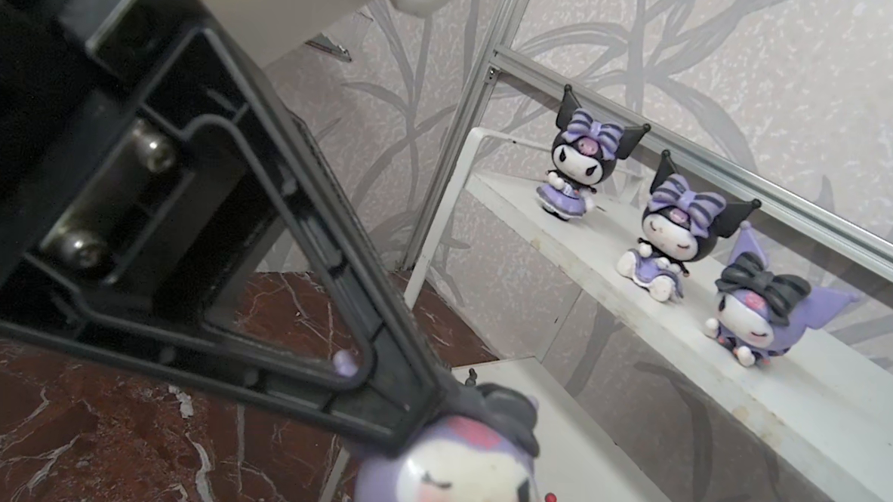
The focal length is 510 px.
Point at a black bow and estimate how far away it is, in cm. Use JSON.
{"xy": [785, 291], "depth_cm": 20.5}
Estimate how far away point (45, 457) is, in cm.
41.7
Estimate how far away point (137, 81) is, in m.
0.091
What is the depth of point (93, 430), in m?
0.452
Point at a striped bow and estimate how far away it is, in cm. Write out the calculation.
Location: (669, 197)
Edges: (656, 189), (713, 218)
Size in pixels = √((713 − 656)² + (218 − 189)²) = 64 px
Actual size ≈ 2.8 cm
Depth = focal length × actual size / size in pixels = 510 × 2.8 / 64 = 22.3 cm
